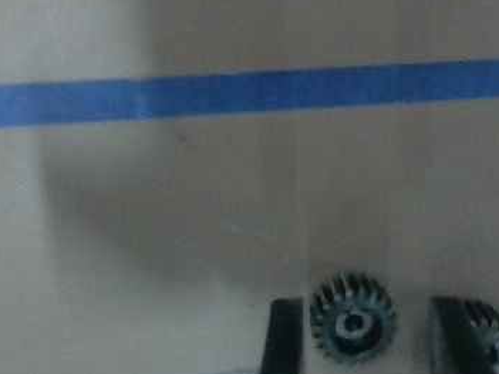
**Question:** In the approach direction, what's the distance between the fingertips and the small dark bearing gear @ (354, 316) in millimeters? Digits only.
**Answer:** 14

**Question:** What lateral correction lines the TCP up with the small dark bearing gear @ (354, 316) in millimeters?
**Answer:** left 2

